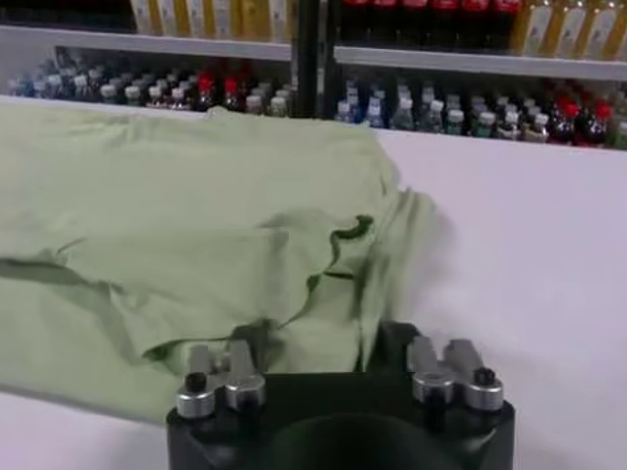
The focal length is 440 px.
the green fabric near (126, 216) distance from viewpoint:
32.5cm
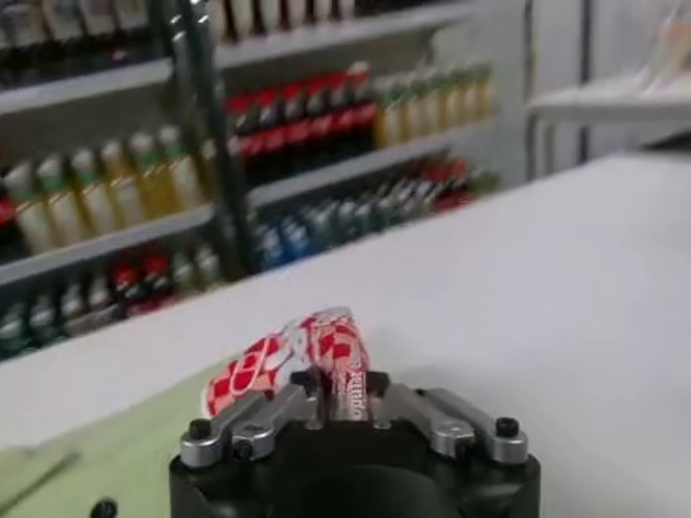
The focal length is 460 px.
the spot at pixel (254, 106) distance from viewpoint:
122.8cm
